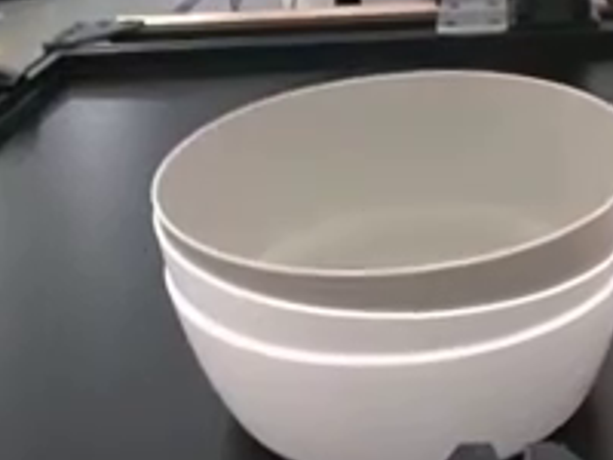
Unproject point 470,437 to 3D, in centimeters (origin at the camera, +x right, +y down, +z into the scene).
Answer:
(4.8, 6.1, 28.5)

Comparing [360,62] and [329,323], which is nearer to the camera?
[329,323]

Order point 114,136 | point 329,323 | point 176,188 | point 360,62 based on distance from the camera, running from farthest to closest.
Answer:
point 360,62, point 114,136, point 176,188, point 329,323

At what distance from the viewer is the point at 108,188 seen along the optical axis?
56.1 cm

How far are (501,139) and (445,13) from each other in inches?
15.89

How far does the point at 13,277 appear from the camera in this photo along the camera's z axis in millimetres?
478

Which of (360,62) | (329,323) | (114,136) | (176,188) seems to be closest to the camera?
(329,323)

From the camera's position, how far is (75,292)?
0.46m

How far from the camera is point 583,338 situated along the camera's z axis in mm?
277

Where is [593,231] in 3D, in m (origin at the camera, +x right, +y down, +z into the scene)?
(0.077, 0.000, 0.261)

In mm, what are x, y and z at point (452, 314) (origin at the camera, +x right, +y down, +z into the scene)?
(39, 22, 260)

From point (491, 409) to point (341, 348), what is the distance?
0.154 ft

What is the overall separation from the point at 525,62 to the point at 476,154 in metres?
0.32

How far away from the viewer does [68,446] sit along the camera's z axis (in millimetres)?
354

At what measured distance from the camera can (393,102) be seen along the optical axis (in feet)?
1.27

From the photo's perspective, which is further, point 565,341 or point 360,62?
point 360,62

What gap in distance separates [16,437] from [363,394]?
5.79 inches

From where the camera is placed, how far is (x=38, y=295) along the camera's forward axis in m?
0.46

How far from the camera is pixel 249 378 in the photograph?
289 mm

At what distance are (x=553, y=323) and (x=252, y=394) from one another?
91mm

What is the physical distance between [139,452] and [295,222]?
10.5cm

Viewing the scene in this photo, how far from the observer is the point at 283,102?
378mm
